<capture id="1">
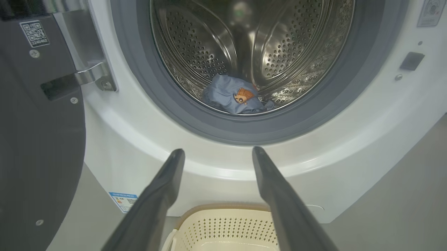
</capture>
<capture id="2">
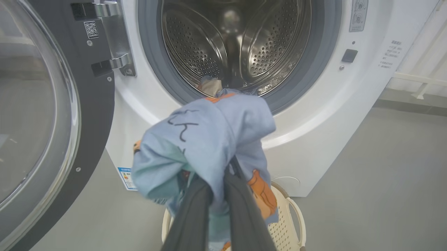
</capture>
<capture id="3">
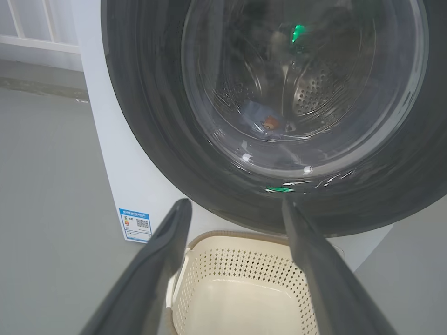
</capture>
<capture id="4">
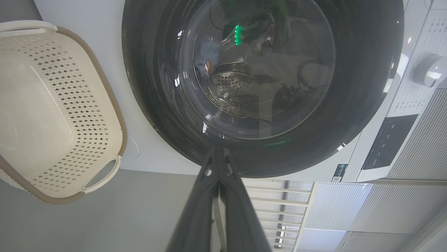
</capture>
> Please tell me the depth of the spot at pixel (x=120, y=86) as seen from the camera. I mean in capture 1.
approximately 223 mm
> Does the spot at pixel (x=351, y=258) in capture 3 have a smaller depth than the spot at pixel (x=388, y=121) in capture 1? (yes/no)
no
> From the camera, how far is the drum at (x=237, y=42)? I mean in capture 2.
approximately 573 mm
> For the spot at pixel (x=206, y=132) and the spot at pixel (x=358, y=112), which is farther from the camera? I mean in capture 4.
the spot at pixel (x=206, y=132)
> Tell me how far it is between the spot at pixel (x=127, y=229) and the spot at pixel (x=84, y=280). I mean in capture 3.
approximately 127 mm
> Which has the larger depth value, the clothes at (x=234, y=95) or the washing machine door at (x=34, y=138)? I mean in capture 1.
the clothes
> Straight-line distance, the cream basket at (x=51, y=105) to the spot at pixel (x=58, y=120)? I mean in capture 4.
approximately 37 mm
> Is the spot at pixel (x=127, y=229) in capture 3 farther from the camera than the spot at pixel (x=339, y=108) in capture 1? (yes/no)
yes
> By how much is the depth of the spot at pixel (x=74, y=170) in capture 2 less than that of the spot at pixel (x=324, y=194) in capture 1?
117 mm
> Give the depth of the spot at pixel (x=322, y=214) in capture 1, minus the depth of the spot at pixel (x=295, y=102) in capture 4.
76 mm
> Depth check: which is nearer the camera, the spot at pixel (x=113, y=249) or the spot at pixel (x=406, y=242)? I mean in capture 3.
the spot at pixel (x=113, y=249)
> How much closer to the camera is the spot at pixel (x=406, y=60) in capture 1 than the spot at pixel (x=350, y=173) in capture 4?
192 mm
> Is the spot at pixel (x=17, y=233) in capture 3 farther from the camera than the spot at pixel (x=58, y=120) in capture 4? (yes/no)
yes
